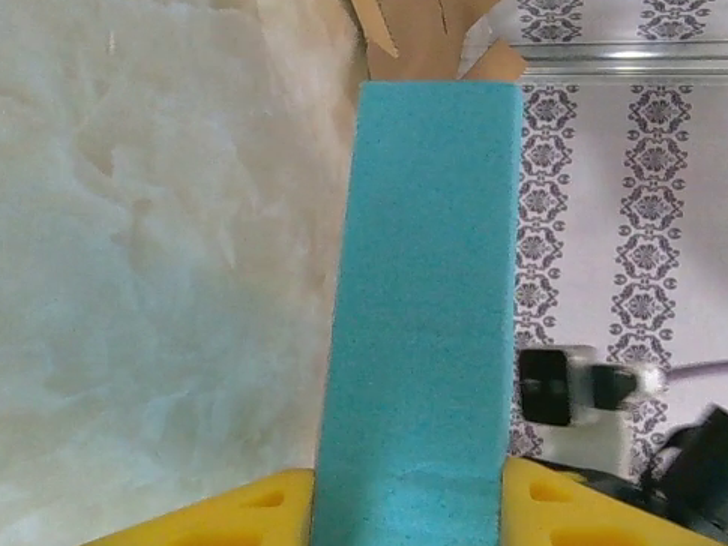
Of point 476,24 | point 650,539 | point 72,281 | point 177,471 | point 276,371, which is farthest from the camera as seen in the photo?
point 476,24

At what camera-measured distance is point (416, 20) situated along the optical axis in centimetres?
41.0

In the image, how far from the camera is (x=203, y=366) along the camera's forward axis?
8.50 inches

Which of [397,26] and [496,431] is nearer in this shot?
[496,431]

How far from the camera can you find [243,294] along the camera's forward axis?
237mm

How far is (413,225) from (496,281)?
0.051ft

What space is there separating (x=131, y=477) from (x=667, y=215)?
668 mm

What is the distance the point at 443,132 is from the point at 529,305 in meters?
0.65

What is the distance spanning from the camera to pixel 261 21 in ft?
0.76

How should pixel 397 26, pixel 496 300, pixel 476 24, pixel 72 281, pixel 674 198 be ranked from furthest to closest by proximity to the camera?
pixel 674 198 > pixel 476 24 > pixel 397 26 > pixel 72 281 > pixel 496 300

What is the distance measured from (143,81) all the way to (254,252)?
8.4 centimetres

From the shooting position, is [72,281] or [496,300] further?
[72,281]

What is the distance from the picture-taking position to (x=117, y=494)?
17.9 centimetres

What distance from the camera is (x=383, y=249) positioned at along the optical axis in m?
0.09

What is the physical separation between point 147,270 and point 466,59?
480 mm

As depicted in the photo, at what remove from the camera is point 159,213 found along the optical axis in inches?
7.37

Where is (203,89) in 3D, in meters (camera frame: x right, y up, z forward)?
(-0.054, 0.062, 0.202)

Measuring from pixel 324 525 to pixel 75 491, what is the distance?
0.371ft

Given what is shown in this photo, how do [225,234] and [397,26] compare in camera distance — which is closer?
[225,234]

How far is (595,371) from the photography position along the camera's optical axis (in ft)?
0.97

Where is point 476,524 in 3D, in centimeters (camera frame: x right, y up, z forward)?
(1.5, -3.5, 8.0)

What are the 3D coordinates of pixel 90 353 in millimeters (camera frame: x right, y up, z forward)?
(-75, -22, 165)

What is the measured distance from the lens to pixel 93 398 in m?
0.17
